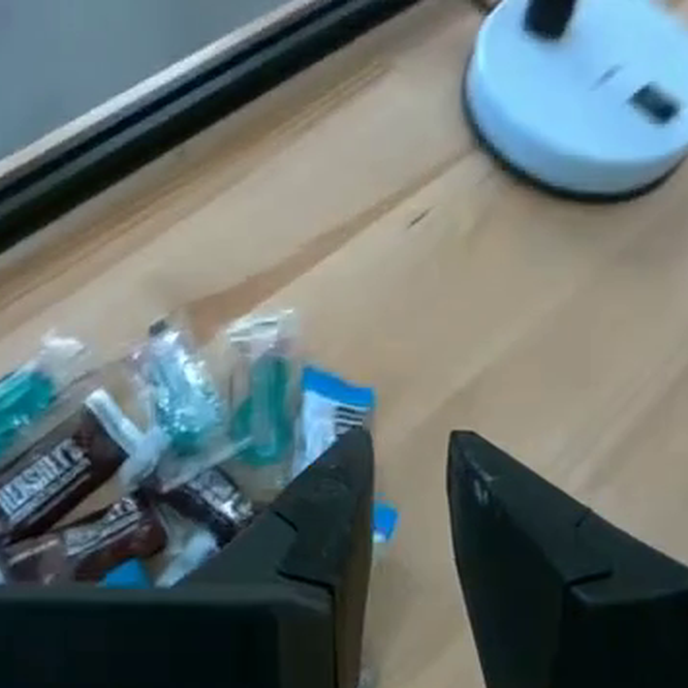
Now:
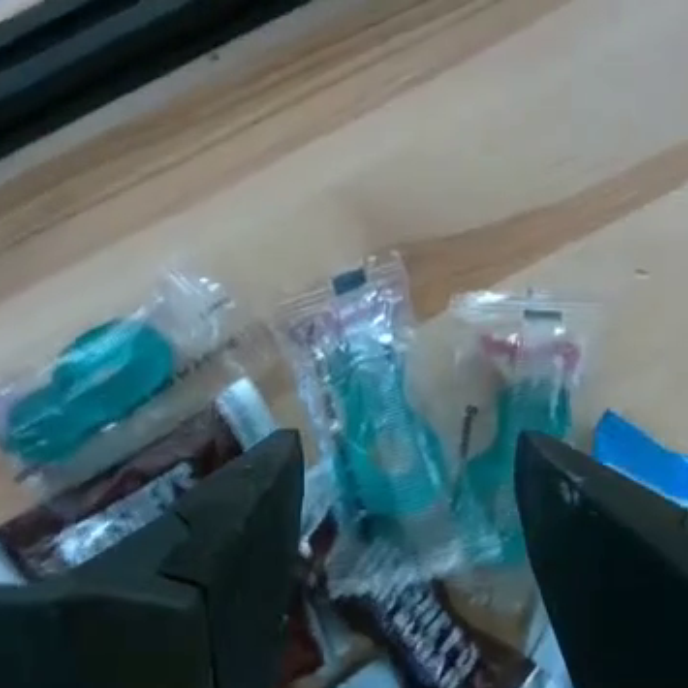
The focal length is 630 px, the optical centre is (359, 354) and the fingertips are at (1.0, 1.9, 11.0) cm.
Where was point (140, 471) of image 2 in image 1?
[42, 450]
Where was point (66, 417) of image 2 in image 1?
out of view
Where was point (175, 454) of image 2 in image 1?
[62, 436]
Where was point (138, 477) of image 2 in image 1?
[40, 453]
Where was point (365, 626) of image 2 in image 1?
[186, 507]
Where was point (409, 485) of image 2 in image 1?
[204, 427]
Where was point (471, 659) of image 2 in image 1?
[247, 507]
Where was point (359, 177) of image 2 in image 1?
[160, 269]
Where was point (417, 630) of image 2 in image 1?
[216, 497]
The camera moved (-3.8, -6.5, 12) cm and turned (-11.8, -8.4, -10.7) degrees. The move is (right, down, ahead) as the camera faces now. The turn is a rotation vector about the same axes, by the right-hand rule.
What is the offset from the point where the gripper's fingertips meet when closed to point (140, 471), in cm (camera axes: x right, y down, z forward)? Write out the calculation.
Same point in image 1: (42, 450)
Lens distortion: small
Corrected for the turn = (42, 450) rotated by (11.8, 8.4, 10.7) degrees = (151, 270)
Shift in y = 270 - 471 = -201 px
Pixels from centre = 270 - 354 = -84 px
Depth = (focal length × move down - pixels from centre × move ahead) / shift = (630 × (-6.5) - (-84) × 12) / (-201) = (-4095 - (-1008)) / (-201) = -3087 / (-201) = 15.4 cm
Right of the camera = (x - centre x) × depth / focal length = (140 - 359) × 15.4 / 630 = -5.4 cm
Down from the camera = (y - centre y) × depth / focal length = (471 - 354) × 15.4 / 630 = 2.9 cm
Offset = (right, down, depth) - fingertips = (-5.4, 2.9, 15.4) - (1.0, 1.9, 11.0) = (-6.4, 1.0, 4.4) cm
Would closing now pinch that exact spot? no
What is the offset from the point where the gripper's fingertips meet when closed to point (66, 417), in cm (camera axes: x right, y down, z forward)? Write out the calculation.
Same point in image 1: out of view, so can't triangulate
Depth ≈ 15.1 cm
Right of the camera = (x - centre x) × depth / focal length = (66 - 359) × 15.1 / 630 = -7.0 cm
Down from the camera = (y - centre y) × depth / focal length = (417 - 354) × 15.1 / 630 = 1.5 cm
Offset = (right, down, depth) - fingertips = (-7.0, 1.5, 15.1) - (1.0, 1.9, 11.0) = (-8.0, -0.4, 4.1) cm
Would closing now pinch that exact spot? no
